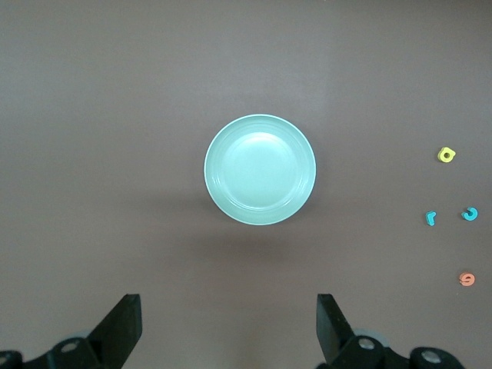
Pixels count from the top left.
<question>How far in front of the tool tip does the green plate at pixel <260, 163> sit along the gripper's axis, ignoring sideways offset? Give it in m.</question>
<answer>0.388m.</answer>
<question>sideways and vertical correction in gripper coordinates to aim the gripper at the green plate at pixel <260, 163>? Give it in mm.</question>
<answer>31mm to the right, 73mm up.</answer>
